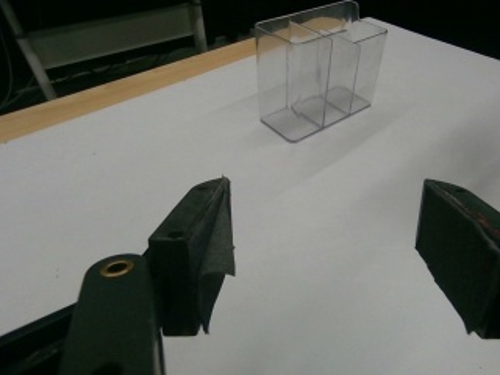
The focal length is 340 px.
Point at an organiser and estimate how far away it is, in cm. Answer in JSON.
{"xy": [321, 46], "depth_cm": 29.3}
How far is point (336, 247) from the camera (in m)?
0.25
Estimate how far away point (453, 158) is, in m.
0.34
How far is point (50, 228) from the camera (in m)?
0.26
